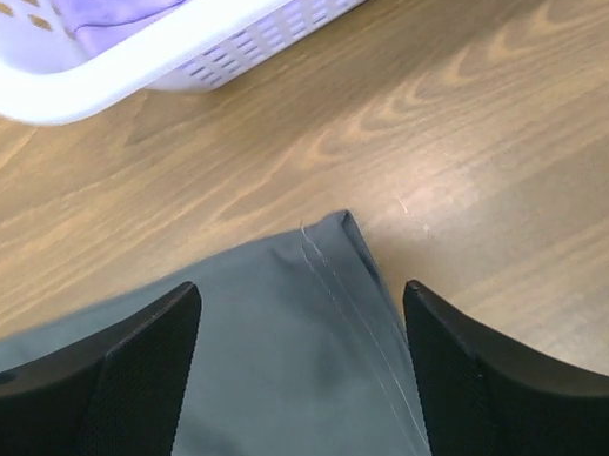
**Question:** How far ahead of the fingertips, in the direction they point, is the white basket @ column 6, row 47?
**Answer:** ~4.7 cm.

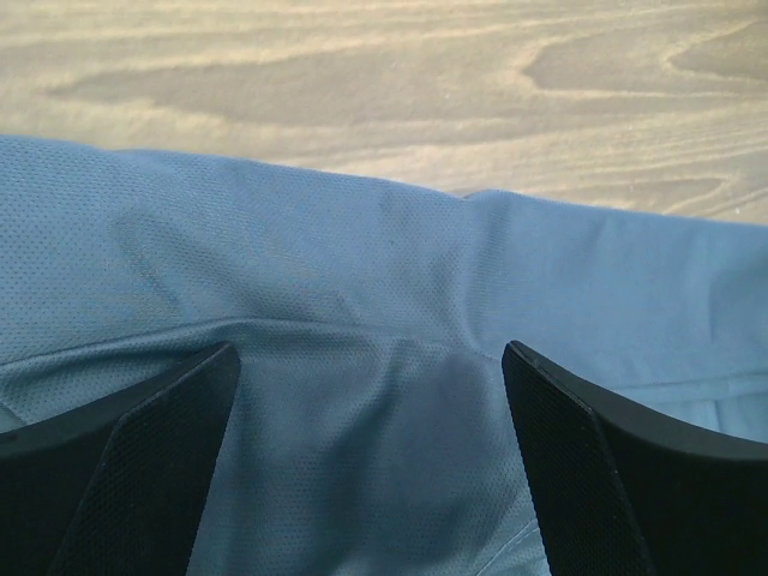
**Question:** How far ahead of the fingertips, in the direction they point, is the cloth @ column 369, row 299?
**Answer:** ~3.1 cm.

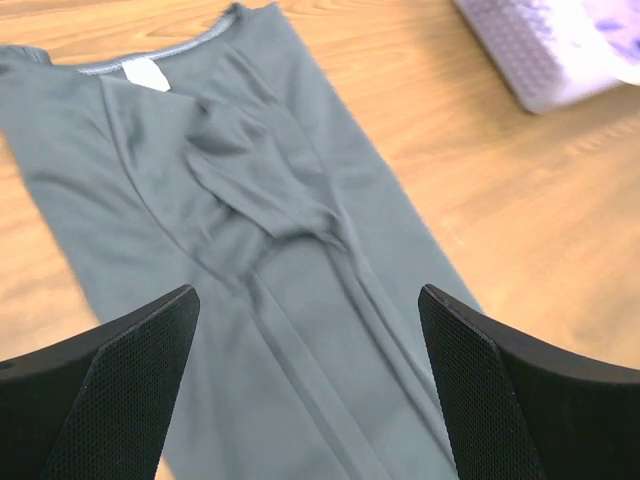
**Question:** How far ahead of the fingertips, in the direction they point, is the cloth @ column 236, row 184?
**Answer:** ~14.1 cm.

